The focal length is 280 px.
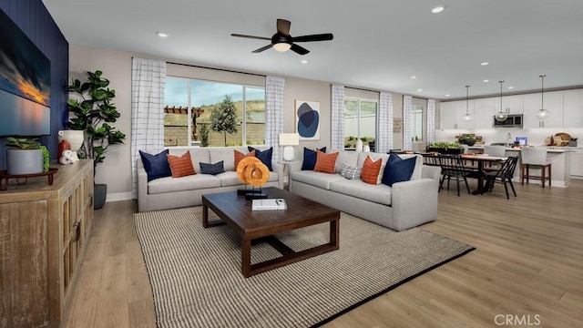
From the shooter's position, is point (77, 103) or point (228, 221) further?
point (77, 103)

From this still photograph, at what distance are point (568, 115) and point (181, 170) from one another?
9981 mm

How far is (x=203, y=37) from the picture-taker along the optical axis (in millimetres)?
4059

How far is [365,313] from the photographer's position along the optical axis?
1.80 meters

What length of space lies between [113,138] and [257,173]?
2884 mm

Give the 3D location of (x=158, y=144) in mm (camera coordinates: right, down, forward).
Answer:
(-2360, -349, 5016)

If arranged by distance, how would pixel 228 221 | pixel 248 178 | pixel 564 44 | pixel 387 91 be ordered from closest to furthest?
pixel 228 221 < pixel 248 178 < pixel 564 44 < pixel 387 91

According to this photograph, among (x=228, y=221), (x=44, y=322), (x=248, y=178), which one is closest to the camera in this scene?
(x=44, y=322)

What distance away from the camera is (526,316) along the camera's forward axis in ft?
5.81

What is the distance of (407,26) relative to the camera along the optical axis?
3664 mm

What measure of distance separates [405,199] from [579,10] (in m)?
2.82

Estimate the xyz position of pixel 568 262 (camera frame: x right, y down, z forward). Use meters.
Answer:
(2.48, 0.89, 2.52)

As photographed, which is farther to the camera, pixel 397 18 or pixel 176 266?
pixel 397 18

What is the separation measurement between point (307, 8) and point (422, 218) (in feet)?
9.35

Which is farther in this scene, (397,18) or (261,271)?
(397,18)

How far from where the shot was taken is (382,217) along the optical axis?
345cm

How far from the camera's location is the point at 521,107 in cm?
853

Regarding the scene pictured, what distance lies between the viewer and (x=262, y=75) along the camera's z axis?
6.17 m

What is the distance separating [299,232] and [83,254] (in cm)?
205

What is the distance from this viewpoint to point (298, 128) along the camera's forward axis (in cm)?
679

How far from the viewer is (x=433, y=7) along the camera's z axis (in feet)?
10.2

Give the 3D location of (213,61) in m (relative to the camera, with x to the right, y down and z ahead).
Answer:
(-1.45, -1.90, 5.23)

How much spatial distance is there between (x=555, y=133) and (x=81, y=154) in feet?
37.7
